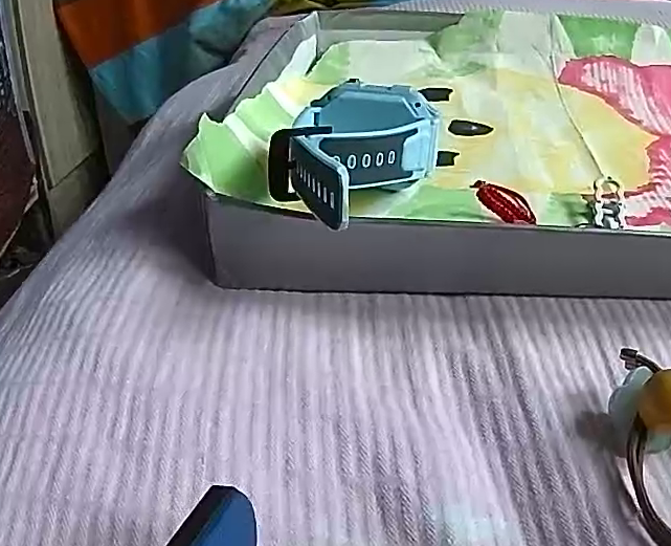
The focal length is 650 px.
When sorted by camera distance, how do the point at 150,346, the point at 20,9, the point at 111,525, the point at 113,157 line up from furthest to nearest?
the point at 113,157 → the point at 20,9 → the point at 150,346 → the point at 111,525

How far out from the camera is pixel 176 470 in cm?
15.0

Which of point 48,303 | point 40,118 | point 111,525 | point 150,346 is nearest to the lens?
point 111,525

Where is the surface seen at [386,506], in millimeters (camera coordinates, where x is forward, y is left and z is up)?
(146, -11, -55)

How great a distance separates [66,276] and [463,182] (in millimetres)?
166

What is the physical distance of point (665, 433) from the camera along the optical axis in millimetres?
150

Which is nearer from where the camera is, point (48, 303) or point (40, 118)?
point (48, 303)

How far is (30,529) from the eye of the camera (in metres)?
0.133

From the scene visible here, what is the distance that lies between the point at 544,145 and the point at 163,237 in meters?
0.186

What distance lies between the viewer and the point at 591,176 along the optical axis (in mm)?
276

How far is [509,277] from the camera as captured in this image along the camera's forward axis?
0.672ft

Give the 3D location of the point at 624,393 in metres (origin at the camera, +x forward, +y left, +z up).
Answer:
(0.160, -0.078, -0.033)

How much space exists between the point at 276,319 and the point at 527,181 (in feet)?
0.438

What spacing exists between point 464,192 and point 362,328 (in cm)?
9.2

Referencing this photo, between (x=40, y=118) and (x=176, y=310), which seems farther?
(x=40, y=118)

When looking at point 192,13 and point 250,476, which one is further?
point 192,13

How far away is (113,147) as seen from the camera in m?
1.393

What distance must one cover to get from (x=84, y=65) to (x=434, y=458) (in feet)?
4.565

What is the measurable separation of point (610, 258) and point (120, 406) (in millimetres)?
155

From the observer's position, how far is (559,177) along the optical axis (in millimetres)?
275

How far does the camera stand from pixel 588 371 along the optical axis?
18.2 centimetres

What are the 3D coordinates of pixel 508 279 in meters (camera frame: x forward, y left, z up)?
(0.205, -0.056, -0.002)

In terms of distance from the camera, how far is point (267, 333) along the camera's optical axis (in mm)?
195
